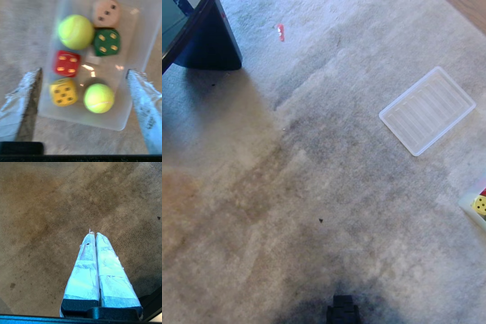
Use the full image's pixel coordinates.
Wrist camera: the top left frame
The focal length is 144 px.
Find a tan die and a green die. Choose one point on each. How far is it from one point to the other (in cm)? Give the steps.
Tan die: at (106, 13), depth: about 27.6 cm
Green die: at (107, 42), depth: about 28.4 cm
Difference across the image: about 5.2 cm
Depth difference = 28.4 - 27.6 = 0.8 cm
Distance = sqrt(difference across the image^2 + depth difference^2) = sqrt(5.2^2 + 0.8^2) = 5.3 cm
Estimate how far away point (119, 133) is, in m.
0.39
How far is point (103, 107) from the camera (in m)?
0.30
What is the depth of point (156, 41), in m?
0.34
